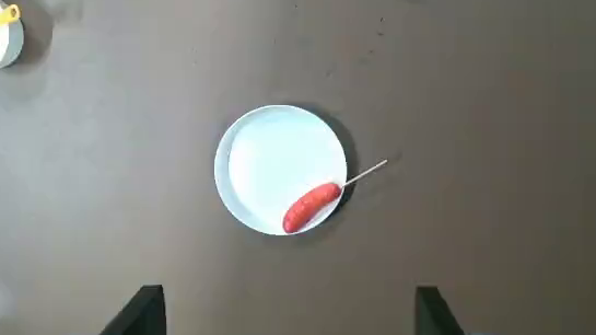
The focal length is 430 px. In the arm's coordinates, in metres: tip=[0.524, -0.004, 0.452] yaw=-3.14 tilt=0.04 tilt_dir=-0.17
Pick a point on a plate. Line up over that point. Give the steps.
Plate: pixel (279, 151)
Spot straight below the gripper: (323, 147)
Error right in the image ≈ -0.061 m
Error up in the image ≈ -0.006 m
Image right, in the arm's axes = (cos(yaw), sin(yaw)) = (cos(-3.14), sin(-3.14)) = (-1.000, -0.002)
Image up, in the arm's axes = (-sin(yaw), cos(yaw)) = (0.002, -1.000)
Move = error right × image right + error up × image up = -0.061 × (-1.000, -0.002) + (-0.006) × (0.002, -1.000) = (0.061, 0.006) m
Goal = tip + move = (0.524, -0.004) + (0.061, 0.006) = (0.585, 0.002) m
Length of the move = √(0.061² + 0.006²) = 0.061 m
Lined up before moving (within 0.02 m)? 0.061 ≥ 0.02, so no
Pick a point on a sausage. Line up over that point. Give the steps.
Sausage: pixel (318, 197)
Spot straight below the gripper: (323, 147)
Error right in the image ≈ -0.006 m
Error up in the image ≈ -0.066 m
Image right, in the arm's axes = (cos(yaw), sin(yaw)) = (cos(-3.14), sin(-3.14)) = (-1.000, -0.002)
Image up, in the arm's axes = (-sin(yaw), cos(yaw)) = (0.002, -1.000)
Move = error right × image right + error up × image up = -0.006 × (-1.000, -0.002) + (-0.066) × (0.002, -1.000) = (0.006, 0.066) m
Goal = tip + move = (0.524, -0.004) + (0.006, 0.066) = (0.530, 0.062) m
Length of the move = √(0.006² + 0.066²) = 0.066 m
Lined up before moving (within 0.02 m)? 0.066 ≥ 0.02, so no
